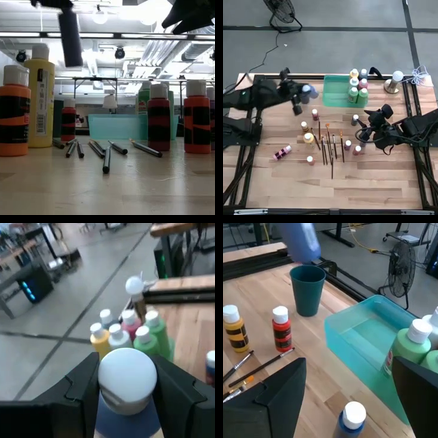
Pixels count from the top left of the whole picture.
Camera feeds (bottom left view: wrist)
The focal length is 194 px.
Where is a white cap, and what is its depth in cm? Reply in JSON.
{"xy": [128, 379], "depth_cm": 8.6}
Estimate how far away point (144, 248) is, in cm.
380.6
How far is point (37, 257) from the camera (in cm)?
351.9
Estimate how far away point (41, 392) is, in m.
1.778
